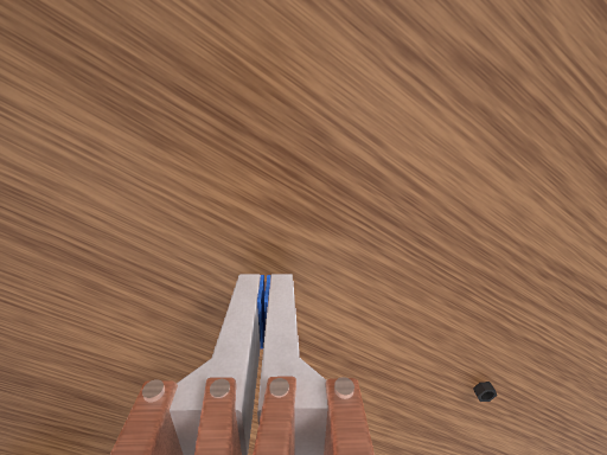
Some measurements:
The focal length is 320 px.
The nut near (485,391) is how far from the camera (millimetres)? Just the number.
170

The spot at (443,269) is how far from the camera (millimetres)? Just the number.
139

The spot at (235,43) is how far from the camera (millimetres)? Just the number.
95

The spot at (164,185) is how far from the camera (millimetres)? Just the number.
113

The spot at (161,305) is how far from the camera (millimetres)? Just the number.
135

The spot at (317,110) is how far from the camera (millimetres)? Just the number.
106

